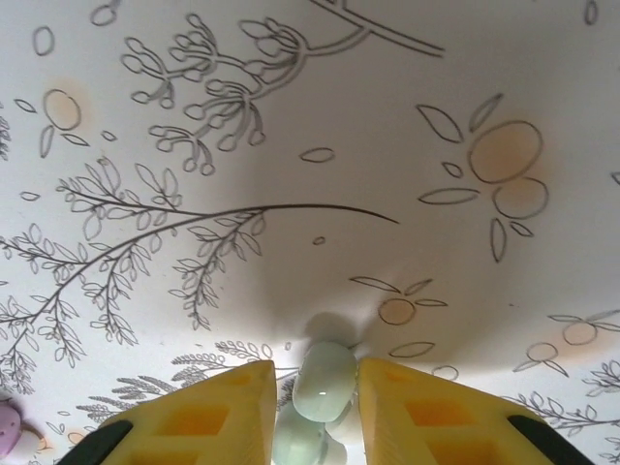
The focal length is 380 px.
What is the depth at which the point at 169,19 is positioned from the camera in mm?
71

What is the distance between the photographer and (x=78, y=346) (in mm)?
121

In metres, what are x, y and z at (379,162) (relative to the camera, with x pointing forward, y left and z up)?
(0.075, -0.013, 0.014)

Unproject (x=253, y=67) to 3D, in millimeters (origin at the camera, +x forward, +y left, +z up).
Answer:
(72, 11, 31)

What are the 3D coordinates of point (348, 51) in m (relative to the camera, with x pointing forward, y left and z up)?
(0.067, -0.006, 0.032)

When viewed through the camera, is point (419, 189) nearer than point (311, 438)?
Yes

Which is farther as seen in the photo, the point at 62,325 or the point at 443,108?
the point at 62,325

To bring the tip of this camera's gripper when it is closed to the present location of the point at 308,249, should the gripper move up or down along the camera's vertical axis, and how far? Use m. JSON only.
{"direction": "up", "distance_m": 0.032}

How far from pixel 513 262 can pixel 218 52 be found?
0.07 m

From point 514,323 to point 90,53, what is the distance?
109 mm

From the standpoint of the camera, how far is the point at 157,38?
0.239ft

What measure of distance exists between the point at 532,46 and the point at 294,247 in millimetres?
59

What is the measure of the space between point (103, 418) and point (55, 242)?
0.243 ft

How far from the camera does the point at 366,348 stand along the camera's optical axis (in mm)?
97

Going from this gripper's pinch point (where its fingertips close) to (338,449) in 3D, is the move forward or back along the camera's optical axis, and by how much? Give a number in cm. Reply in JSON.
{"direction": "forward", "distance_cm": 1.7}

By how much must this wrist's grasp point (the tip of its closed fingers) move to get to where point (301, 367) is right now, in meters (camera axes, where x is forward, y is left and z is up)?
(0.005, 0.004, 0.000)

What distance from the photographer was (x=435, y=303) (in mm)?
87

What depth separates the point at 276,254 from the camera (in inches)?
3.54

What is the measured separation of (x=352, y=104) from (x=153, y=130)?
4.3 centimetres

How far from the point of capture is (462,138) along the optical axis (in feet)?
0.23

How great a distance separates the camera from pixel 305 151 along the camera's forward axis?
3.04 inches

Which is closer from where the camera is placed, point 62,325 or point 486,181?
point 486,181

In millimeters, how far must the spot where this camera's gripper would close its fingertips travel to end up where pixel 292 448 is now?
25

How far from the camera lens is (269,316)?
99mm

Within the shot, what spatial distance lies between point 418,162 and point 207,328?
0.07 metres
